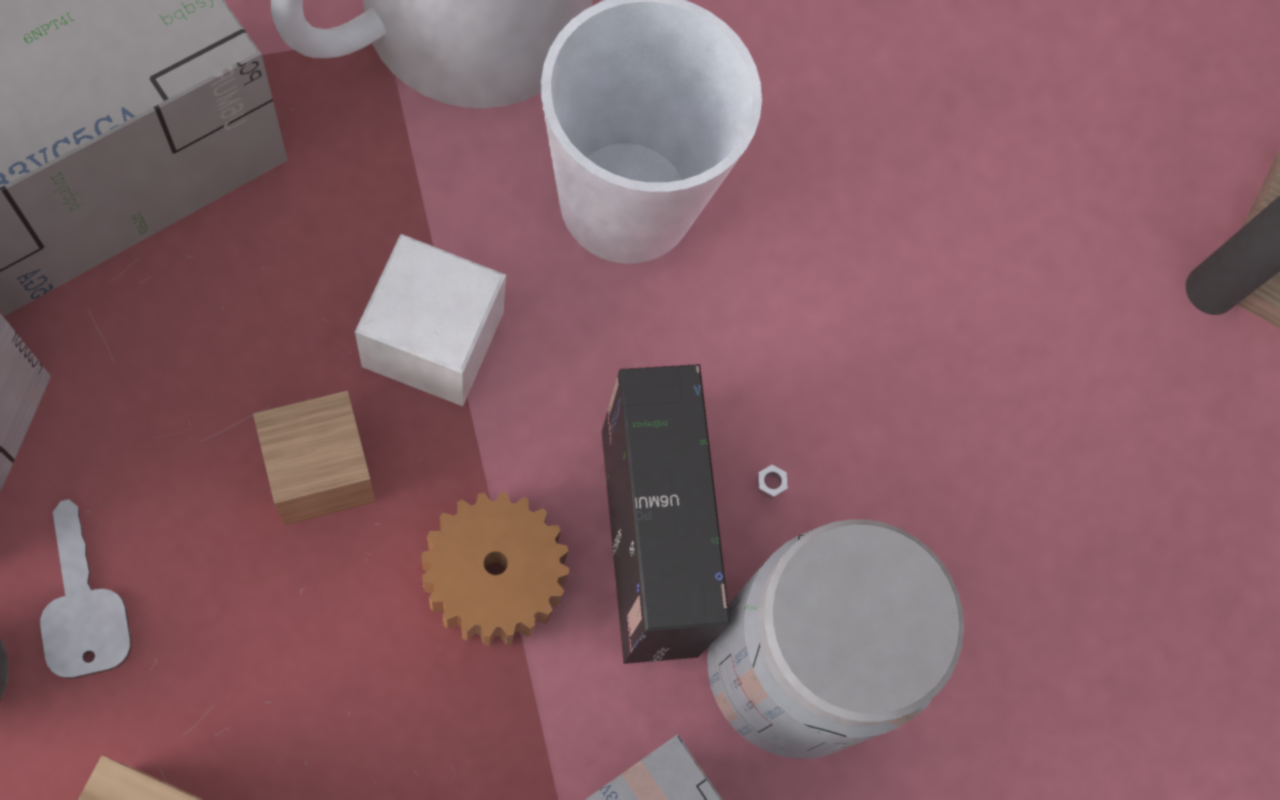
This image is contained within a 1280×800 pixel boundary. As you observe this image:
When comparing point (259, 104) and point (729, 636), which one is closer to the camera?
point (729, 636)

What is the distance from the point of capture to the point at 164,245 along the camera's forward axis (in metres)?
0.535

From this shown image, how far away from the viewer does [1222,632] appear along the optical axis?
1.748 feet

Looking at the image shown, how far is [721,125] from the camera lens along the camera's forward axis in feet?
1.690

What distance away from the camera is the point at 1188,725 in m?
0.522

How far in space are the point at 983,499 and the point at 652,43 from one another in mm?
193

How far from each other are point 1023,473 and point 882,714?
157mm

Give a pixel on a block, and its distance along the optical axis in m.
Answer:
[431, 319], 0.498 m

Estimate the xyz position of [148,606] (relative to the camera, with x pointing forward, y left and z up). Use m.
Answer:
(0.497, 0.158, -0.066)

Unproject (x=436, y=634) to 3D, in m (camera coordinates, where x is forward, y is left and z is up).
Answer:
(0.504, 0.066, -0.076)

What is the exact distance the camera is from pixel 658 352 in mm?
542

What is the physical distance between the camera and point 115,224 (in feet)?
1.684

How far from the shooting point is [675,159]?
1.827 ft

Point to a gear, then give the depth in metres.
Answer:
(484, 546), 0.496 metres

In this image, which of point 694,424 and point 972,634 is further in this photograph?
point 972,634

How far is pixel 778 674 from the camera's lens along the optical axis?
42.1 centimetres

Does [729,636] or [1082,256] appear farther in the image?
[1082,256]

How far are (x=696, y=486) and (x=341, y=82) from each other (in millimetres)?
215

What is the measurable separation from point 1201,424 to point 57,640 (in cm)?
39.7
